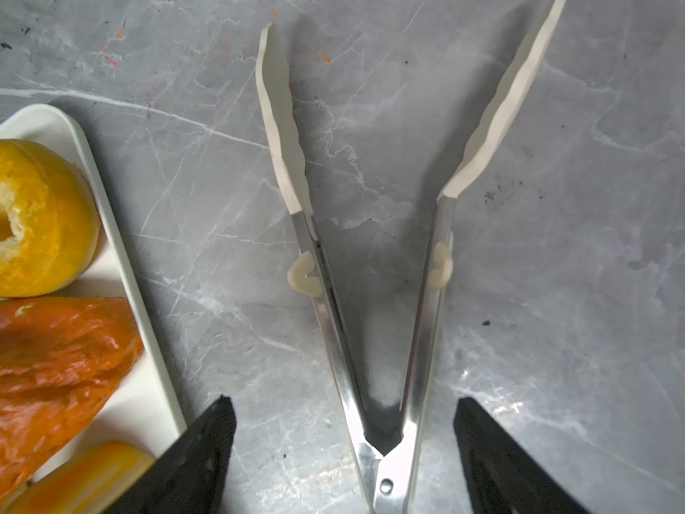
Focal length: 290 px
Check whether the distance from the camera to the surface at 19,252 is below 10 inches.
yes

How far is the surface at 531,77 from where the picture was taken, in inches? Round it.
Its depth is about 4 inches.

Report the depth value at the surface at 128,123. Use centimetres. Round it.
Approximately 19 centimetres.

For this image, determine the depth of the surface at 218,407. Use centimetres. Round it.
Looks like 9 centimetres.

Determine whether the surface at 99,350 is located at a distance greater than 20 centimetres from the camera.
no

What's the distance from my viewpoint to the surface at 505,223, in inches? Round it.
That's 6 inches.

